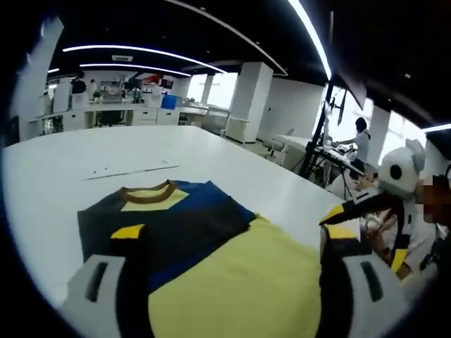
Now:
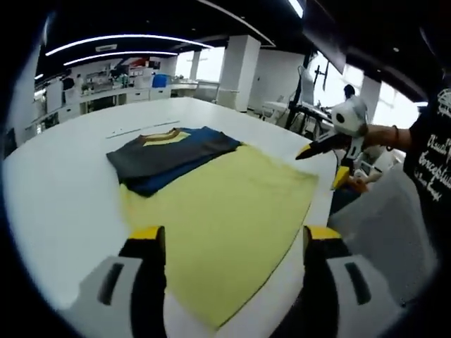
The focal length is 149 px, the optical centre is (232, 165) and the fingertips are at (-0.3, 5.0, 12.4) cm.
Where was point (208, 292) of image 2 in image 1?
out of view
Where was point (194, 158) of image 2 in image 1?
[188, 248]
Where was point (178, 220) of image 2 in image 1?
out of view
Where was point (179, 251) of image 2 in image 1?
out of view
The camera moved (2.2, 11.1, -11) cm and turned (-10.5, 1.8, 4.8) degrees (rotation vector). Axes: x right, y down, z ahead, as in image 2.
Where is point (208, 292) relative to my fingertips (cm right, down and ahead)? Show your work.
Match in image 1: out of view, so can't triangulate
Depth by eye ≈ 11.3 cm
Right of the camera ≈ -2.6 cm
Down from the camera ≈ 13.4 cm
From the fingertips = (right, down, depth) - fingertips = (-2.6, 13.4, 11.3) - (-0.3, 5.0, 12.4) = (-2.3, 8.4, -1.1) cm
Would the fingertips close on that exact spot? no
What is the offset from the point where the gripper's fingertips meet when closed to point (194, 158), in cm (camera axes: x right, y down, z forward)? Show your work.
Match in image 1: (188, 248)
Lens distortion: too large to triangulate
Depth by eye ≈ 32.2 cm
Right of the camera ≈ -8.5 cm
Down from the camera ≈ -1.6 cm
From the fingertips = (right, down, depth) - fingertips = (-8.5, -1.6, 32.2) - (-0.3, 5.0, 12.4) = (-8.2, -6.6, 19.8) cm
Would the fingertips close on that exact spot? no
